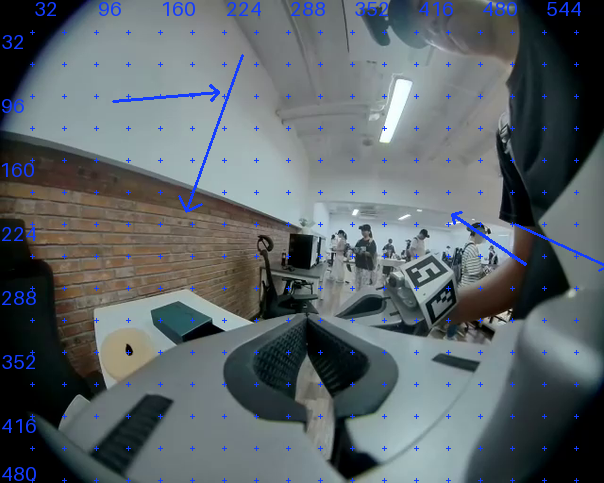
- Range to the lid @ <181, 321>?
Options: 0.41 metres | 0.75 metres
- 0.41 metres
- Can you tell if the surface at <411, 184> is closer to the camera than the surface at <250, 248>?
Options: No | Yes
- No
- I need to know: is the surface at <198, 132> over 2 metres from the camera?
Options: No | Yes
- No
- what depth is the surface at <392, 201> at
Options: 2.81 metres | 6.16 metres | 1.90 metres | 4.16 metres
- 2.81 metres
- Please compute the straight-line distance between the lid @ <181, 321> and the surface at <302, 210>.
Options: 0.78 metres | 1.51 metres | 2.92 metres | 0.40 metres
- 2.92 metres
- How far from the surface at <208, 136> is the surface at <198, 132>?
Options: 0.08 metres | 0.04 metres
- 0.08 metres
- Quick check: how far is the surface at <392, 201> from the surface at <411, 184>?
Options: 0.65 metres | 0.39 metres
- 0.65 metres
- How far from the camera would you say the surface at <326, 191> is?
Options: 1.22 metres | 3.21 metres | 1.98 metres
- 3.21 metres
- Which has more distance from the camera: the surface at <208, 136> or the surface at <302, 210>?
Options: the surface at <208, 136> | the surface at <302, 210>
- the surface at <302, 210>
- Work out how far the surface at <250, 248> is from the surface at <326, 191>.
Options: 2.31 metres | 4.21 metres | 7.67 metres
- 2.31 metres
